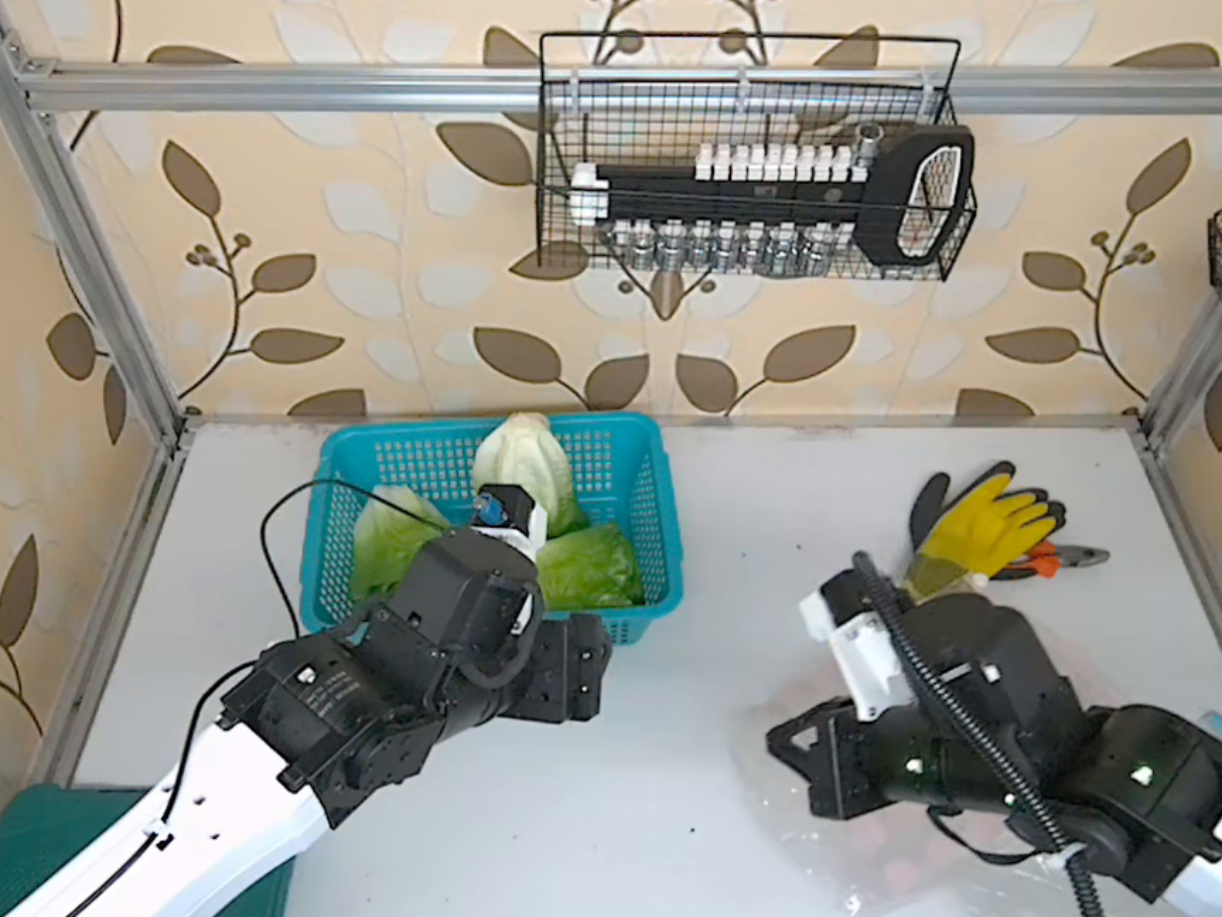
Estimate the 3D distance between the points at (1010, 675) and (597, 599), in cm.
48.4
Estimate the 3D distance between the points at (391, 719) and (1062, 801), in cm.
32.9
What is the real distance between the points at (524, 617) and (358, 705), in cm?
17.4
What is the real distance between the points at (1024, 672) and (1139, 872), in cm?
10.4
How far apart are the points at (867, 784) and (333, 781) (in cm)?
32.3
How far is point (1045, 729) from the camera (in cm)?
53.4
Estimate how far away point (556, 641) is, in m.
0.643
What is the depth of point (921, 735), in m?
0.602
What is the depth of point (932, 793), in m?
0.597
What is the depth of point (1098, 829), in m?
0.491
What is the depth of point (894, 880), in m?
0.801
